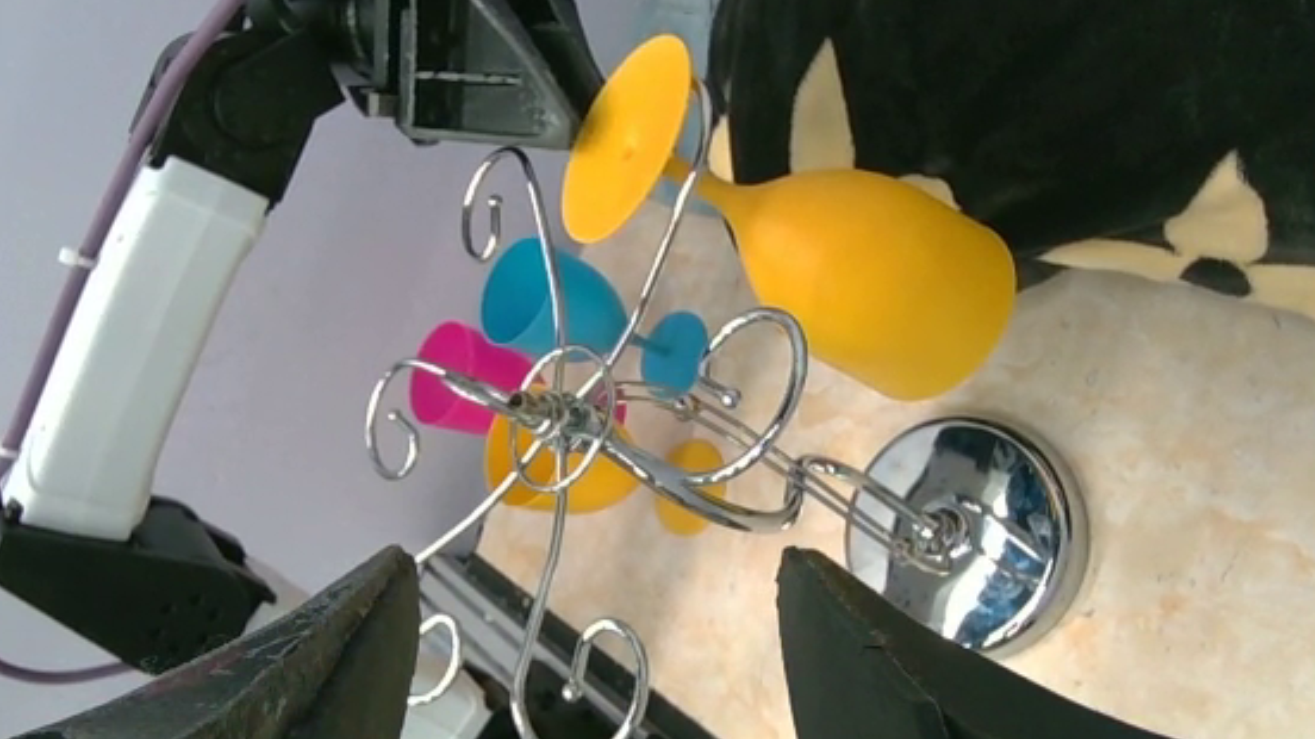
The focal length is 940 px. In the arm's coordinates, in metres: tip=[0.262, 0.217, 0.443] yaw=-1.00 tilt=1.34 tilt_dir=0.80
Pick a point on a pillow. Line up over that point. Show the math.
Pillow: at (1120, 53)
Going straight down, the gripper lands at: (1250, 714)
Error right in the image ~ 0.045 m (measured parallel to the ground, though from here the point appears left of the landing spot)
Error up in the image ~ 0.241 m
Image right, in the arm's axes = (cos(yaw), sin(yaw)) = (cos(-1.00), sin(-1.00)) = (0.540, -0.841)
Image up, in the arm's axes = (-sin(yaw), cos(yaw)) = (0.841, 0.540)
Move = error right * image right + error up * image up = 0.045 * (0.540, -0.841) + 0.241 * (0.841, 0.540) = (0.227, 0.092) m
Goal = tip + move = (0.262, 0.217) + (0.227, 0.092) = (0.489, 0.309) m
Length of the move = sqrt(0.227**2 + 0.092**2) = 0.245 m
Already lined up (within 0.02 m)? 0.245 >= 0.02, so no
